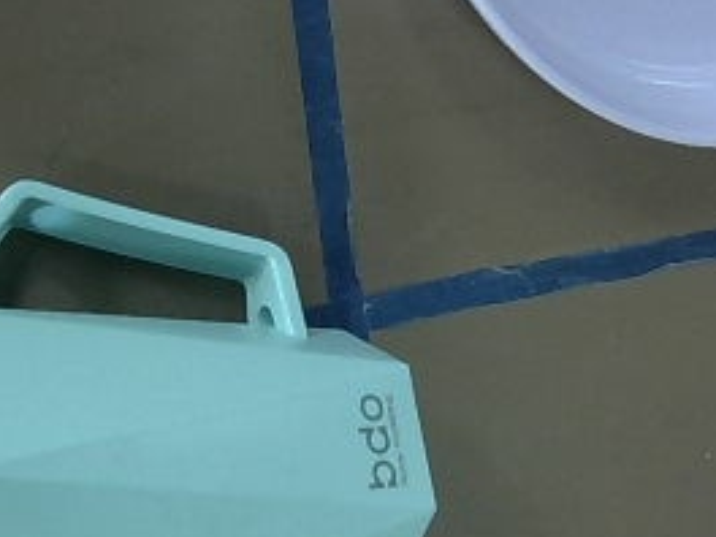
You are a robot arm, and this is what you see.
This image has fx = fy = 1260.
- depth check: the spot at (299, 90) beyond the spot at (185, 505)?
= Yes
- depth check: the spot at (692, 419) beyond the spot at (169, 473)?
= Yes
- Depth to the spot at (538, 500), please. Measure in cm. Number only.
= 36.4
